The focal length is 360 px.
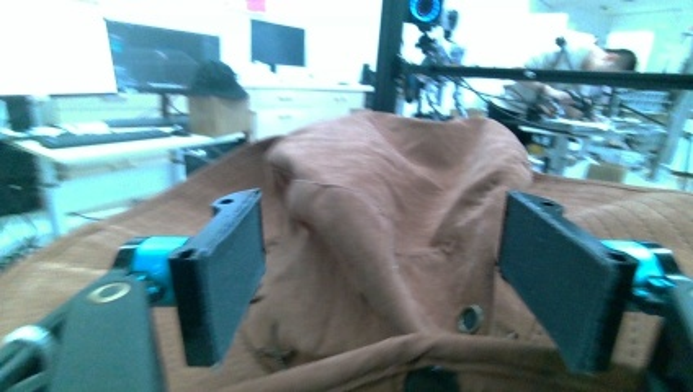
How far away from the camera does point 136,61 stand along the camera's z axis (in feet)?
5.71

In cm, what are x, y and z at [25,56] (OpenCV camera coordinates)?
(-121.7, -53.0, 133.6)

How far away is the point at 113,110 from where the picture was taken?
2350mm

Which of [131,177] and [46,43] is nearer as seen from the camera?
[46,43]

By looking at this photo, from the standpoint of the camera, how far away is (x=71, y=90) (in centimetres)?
147.0

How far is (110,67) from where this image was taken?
1.58m

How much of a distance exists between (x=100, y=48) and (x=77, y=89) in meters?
0.21

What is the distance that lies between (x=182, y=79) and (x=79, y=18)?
531 millimetres

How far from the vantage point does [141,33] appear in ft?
5.67

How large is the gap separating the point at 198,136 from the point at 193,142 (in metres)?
0.14

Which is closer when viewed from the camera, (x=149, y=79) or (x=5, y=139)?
(x=5, y=139)

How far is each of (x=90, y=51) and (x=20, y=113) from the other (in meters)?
0.37

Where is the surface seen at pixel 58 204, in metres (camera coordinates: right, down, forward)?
(-1.306, 0.040, 1.591)

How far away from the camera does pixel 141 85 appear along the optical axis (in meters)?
1.78

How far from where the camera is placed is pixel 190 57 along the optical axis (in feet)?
6.36

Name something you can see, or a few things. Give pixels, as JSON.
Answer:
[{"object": "hat", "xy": [384, 203]}]

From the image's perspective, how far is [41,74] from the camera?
4.533 feet
